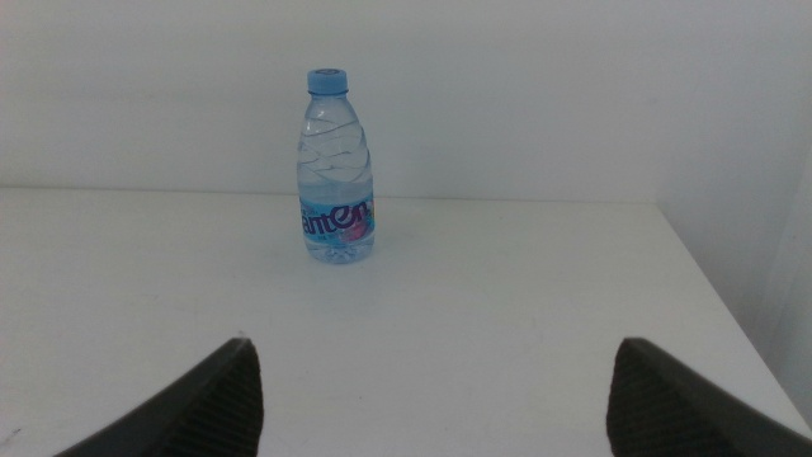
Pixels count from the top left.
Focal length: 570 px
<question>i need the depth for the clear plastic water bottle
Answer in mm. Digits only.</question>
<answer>483</answer>
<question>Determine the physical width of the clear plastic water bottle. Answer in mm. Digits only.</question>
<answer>62</answer>
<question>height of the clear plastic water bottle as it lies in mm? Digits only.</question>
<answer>161</answer>
